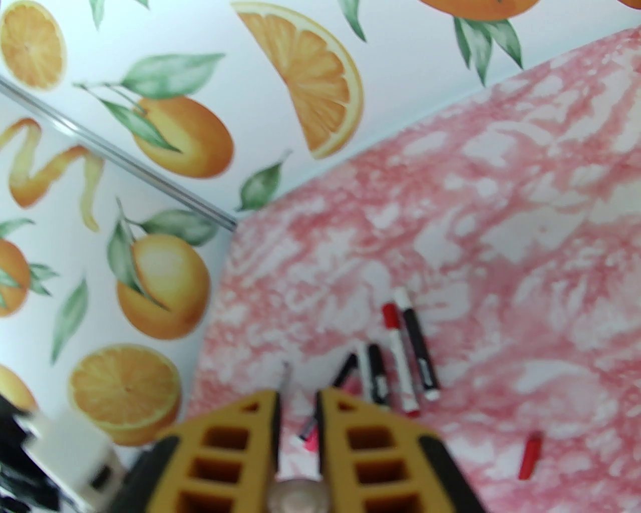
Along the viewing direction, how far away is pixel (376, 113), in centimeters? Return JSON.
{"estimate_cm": 55.5}

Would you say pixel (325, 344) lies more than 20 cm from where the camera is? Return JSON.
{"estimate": true}

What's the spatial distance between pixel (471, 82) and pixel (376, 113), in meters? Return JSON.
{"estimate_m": 0.185}

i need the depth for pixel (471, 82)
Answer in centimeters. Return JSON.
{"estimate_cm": 44.1}

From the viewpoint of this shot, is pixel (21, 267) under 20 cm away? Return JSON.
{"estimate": false}

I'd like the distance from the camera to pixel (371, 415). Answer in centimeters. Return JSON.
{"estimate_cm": 7.1}

